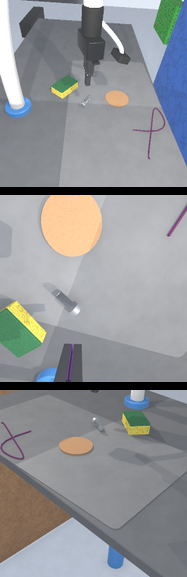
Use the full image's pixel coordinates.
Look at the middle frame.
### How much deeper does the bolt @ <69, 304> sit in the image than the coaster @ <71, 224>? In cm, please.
3.1cm

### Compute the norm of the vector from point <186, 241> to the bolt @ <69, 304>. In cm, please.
22.9cm

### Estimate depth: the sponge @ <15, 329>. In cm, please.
18.6cm

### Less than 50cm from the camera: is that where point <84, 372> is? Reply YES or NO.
YES

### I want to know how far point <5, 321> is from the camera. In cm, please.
17.8cm

